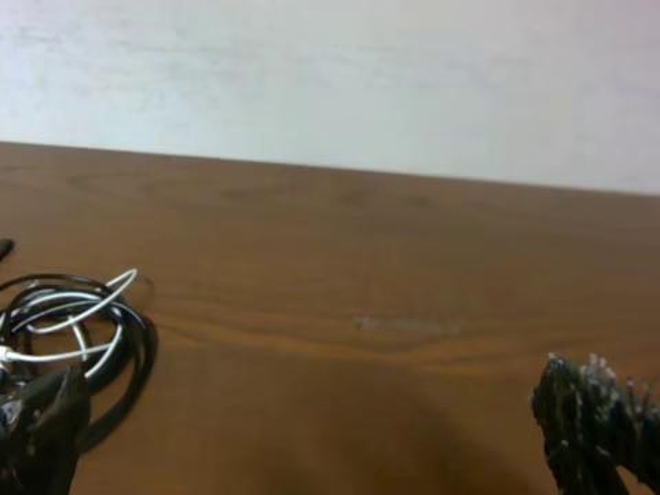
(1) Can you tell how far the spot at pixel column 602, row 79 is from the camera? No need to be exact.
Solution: 55 centimeters
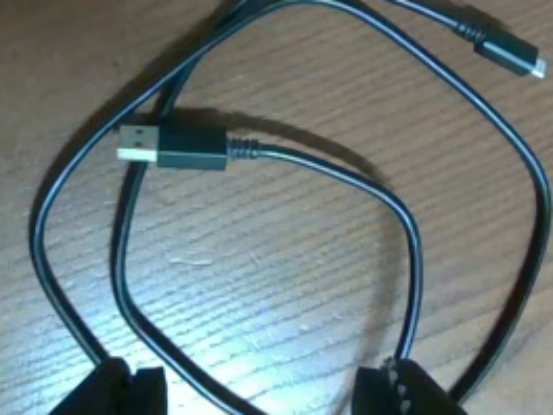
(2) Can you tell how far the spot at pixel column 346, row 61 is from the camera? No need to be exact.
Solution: 23 centimeters
